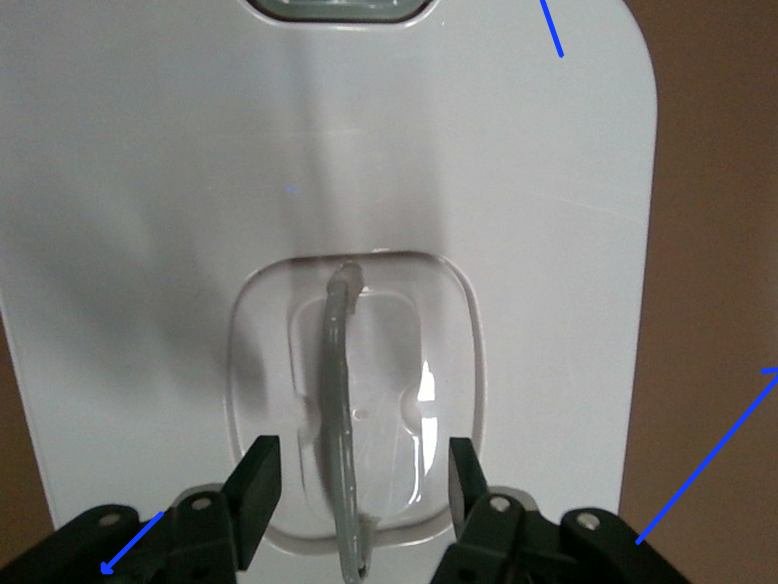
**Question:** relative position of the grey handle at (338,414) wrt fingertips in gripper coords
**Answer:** Left: 10 mm, then up: 18 mm, then forward: 12 mm.

